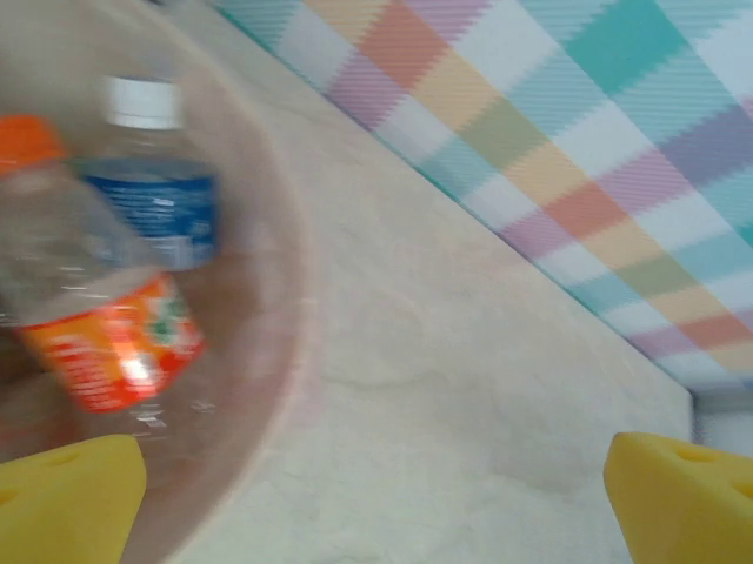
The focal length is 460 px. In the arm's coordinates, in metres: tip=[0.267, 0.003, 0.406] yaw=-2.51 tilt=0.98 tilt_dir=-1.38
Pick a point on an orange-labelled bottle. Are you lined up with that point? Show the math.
Orange-labelled bottle: pixel (100, 323)
Spot straight below the gripper: (229, 466)
Error right in the image ≈ -0.051 m
Error up in the image ≈ 0.050 m
Image right, in the arm's axes = (cos(yaw), sin(yaw)) = (cos(-2.51), sin(-2.51)) = (-0.807, -0.590)
Image up, in the arm's axes = (-sin(yaw), cos(yaw)) = (0.590, -0.807)
Move = error right * image right + error up * image up = -0.051 * (-0.807, -0.590) + 0.050 * (0.590, -0.807) = (0.071, -0.010) m
New position = tip + move = (0.267, 0.003) + (0.071, -0.010) = (0.338, -0.007) m
Length of the move = sqrt(0.071^2 + (-0.010)^2) = 0.072 m
Lined up (within 0.02 m)? 0.072 >= 0.02, so no
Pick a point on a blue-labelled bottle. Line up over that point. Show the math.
Blue-labelled bottle: pixel (153, 200)
Spot straight below the gripper: (229, 466)
Error right in the image ≈ -0.042 m
Error up in the image ≈ 0.116 m
Image right, in the arm's axes = (cos(yaw), sin(yaw)) = (cos(-2.51), sin(-2.51)) = (-0.807, -0.590)
Image up, in the arm's axes = (-sin(yaw), cos(yaw)) = (0.590, -0.807)
Move = error right * image right + error up * image up = -0.042 * (-0.807, -0.590) + 0.116 * (0.590, -0.807) = (0.102, -0.069) m
New position = tip + move = (0.267, 0.003) + (0.102, -0.069) = (0.369, -0.066) m
Length of the move = sqrt(0.102^2 + (-0.069)^2) = 0.123 m
Already lined up (within 0.02 m)? 0.123 >= 0.02, so no
